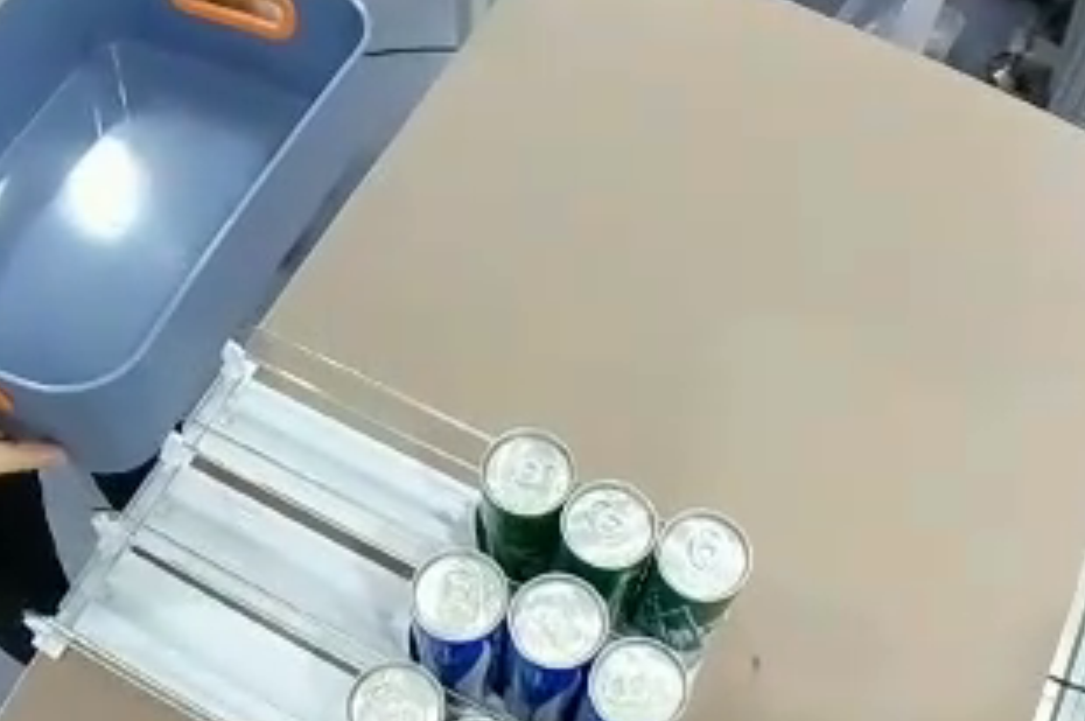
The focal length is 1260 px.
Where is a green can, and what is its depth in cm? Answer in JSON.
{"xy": [698, 568], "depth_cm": 65.2}
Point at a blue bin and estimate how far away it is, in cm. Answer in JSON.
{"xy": [92, 190], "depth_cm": 67.9}
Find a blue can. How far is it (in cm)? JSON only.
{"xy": [558, 614], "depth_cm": 64.1}
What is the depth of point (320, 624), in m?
0.783
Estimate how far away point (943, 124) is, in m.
0.974
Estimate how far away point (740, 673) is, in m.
0.776
